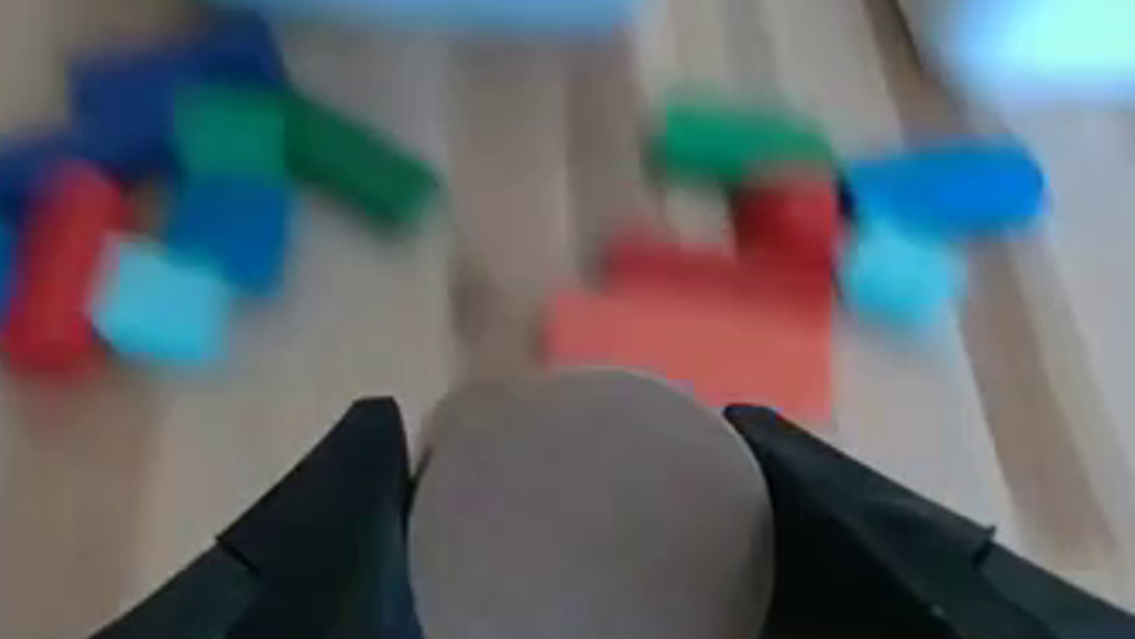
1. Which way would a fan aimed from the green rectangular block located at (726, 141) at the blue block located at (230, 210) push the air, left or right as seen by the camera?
left
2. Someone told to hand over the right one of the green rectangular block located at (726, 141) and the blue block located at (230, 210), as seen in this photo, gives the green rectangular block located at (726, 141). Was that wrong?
no
